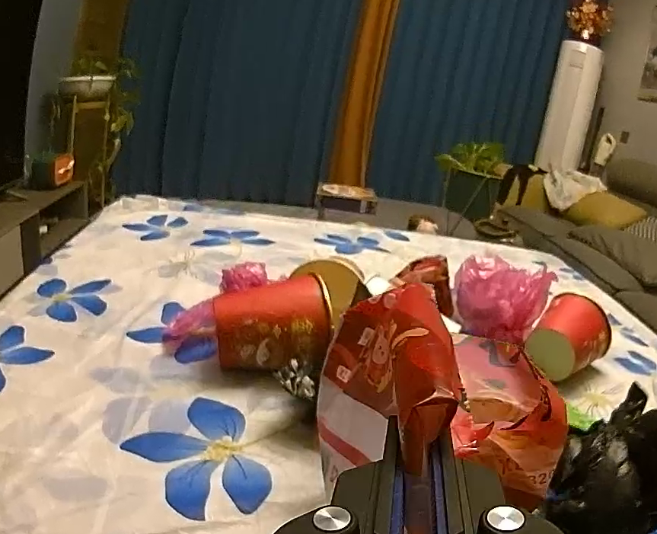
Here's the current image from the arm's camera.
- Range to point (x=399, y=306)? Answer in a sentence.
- Seen from the camera, point (x=399, y=306) lies at a depth of 12.9 cm.
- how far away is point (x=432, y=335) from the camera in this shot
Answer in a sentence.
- The picture puts point (x=432, y=335) at a depth of 11.6 cm.
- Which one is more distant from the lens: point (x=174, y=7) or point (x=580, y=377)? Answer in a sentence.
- Of the two, point (x=174, y=7) and point (x=580, y=377), the farther is point (x=174, y=7).
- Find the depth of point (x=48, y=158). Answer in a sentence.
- The distance from the camera to point (x=48, y=158) is 176.8 cm.
